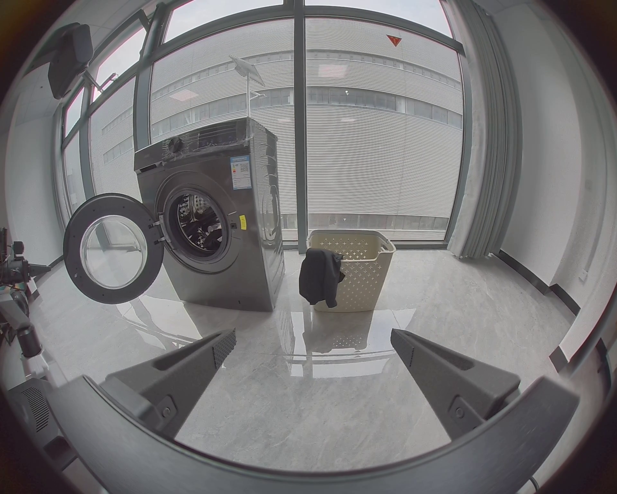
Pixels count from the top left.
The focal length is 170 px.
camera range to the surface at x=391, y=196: 127.2 cm
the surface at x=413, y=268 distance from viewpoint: 112.6 cm
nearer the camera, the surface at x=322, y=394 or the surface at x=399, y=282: The surface at x=322, y=394
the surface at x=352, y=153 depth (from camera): 112.8 cm
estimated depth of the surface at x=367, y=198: 128.7 cm
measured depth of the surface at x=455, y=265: 112.4 cm
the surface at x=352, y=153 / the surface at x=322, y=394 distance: 140.6 cm
